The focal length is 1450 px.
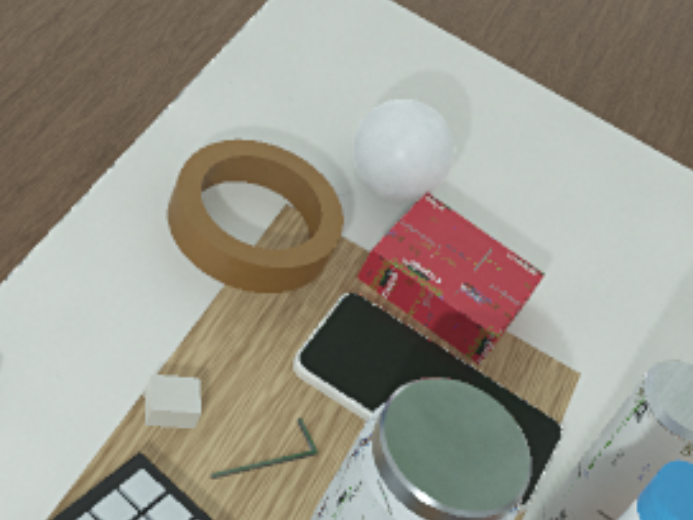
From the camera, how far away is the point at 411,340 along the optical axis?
2.870 feet

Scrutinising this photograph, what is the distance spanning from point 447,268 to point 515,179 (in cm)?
15.2

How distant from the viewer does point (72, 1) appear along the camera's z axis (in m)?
2.365

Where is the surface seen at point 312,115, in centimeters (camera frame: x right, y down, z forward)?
(-2.4, -9.8, 99.3)

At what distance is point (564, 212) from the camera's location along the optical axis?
1.015 m

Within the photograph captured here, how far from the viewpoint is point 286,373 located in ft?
2.750

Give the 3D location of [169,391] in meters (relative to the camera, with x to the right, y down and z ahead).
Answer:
(-0.093, 0.069, 0.786)

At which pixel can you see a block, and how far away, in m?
(171, 401), 0.782 m

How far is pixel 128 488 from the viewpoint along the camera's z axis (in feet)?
2.418

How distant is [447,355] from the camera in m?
0.876

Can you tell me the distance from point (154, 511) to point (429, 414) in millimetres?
144

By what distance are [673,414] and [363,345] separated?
8.09 inches

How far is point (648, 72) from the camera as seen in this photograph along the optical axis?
279.6cm

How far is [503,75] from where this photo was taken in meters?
1.098

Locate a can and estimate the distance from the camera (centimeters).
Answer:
(638, 447), 74.2 centimeters
